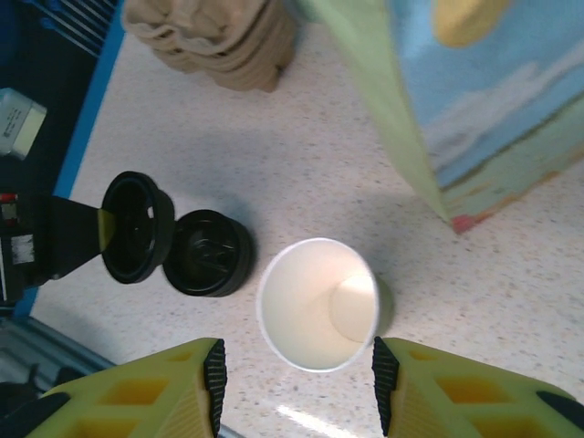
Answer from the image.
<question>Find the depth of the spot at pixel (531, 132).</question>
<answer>18.9 centimeters</answer>
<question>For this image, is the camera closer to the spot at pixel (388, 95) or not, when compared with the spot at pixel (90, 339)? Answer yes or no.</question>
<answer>yes</answer>
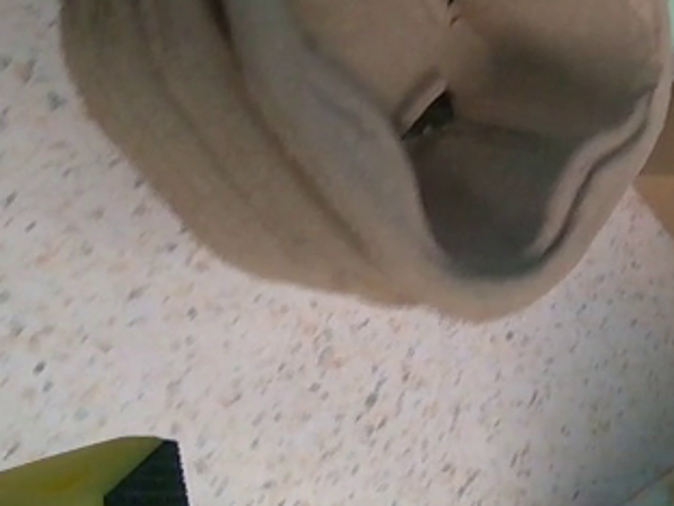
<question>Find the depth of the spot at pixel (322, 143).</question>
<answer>13.4 centimeters</answer>
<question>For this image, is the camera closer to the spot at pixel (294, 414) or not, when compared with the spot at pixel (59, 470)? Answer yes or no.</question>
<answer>no</answer>
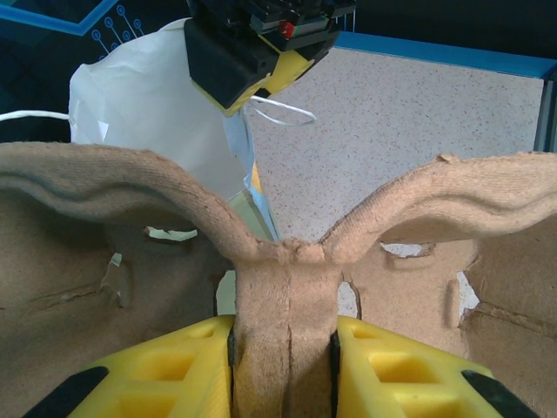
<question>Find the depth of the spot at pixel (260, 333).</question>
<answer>7.2 centimeters</answer>
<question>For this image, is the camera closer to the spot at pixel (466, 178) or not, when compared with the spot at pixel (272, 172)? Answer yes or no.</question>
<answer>yes</answer>
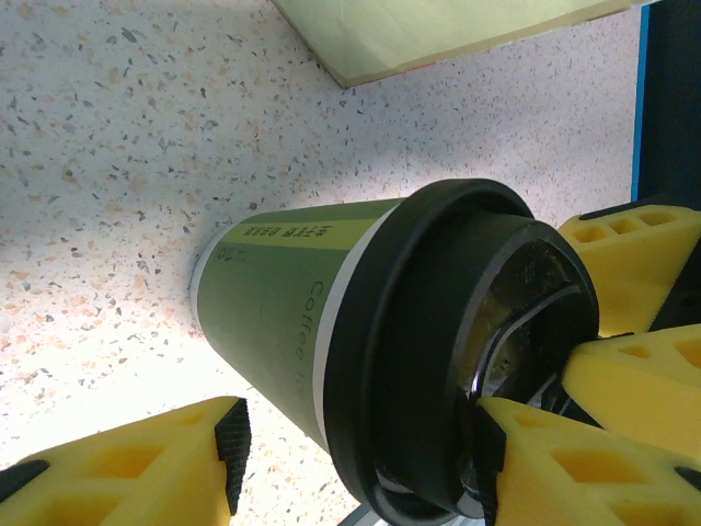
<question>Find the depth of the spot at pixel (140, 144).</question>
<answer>15.0 centimeters</answer>
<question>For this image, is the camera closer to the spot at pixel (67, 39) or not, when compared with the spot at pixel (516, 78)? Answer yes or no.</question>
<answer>yes</answer>
